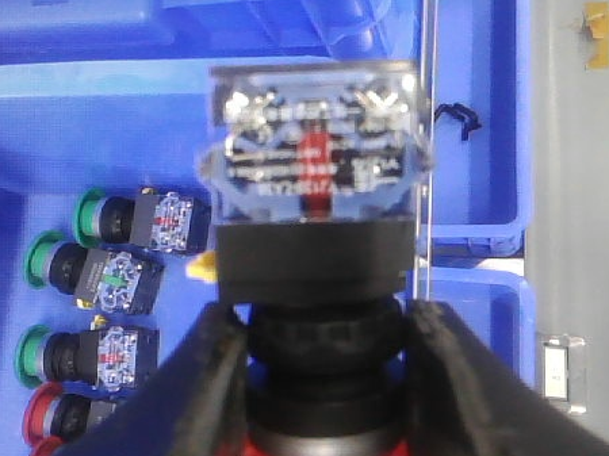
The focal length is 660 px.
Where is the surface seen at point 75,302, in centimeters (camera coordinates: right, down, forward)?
(-13.8, 4.5, 40.9)

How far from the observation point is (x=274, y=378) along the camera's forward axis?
0.109 m

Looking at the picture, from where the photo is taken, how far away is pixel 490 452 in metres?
0.074

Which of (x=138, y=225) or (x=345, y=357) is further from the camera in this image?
(x=138, y=225)

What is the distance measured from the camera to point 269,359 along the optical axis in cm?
10.6

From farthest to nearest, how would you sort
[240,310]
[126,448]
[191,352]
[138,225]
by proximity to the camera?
[138,225]
[240,310]
[191,352]
[126,448]

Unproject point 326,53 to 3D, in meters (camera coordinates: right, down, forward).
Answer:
(0.012, -0.092, 0.345)

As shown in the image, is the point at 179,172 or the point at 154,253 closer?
the point at 179,172

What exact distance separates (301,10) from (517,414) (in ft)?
0.839

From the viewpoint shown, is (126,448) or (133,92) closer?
(126,448)

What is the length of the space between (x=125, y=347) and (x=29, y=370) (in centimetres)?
6.2

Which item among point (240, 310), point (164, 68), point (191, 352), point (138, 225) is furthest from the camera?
point (138, 225)

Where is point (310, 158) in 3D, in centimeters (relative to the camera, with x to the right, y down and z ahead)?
(0.1, -1.0, 9.9)

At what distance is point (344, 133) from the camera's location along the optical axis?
0.099 meters

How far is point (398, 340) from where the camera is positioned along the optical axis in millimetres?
110

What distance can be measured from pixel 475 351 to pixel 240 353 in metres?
0.036

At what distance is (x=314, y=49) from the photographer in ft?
1.126

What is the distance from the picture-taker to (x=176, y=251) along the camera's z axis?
400 mm

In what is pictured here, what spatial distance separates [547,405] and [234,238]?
50mm

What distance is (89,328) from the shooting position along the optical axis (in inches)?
16.79

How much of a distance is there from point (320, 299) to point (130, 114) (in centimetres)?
21.8

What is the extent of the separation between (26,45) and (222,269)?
0.947 ft

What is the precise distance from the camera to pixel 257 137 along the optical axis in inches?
3.93
